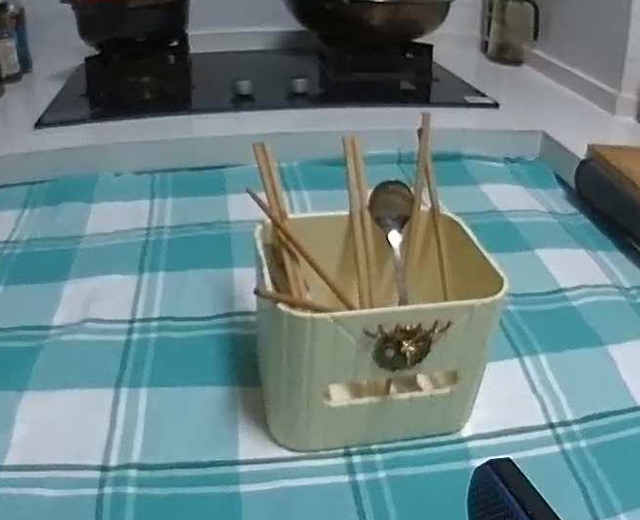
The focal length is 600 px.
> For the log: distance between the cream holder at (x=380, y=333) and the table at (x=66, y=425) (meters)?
0.249 m
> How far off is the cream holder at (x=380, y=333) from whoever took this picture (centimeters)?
36.5 cm
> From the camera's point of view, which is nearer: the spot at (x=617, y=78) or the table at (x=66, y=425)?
The table at (x=66, y=425)
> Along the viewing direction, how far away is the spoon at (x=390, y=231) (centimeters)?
46.5 cm
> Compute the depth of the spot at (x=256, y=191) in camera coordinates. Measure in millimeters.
764 mm
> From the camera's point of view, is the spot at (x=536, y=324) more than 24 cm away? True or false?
True
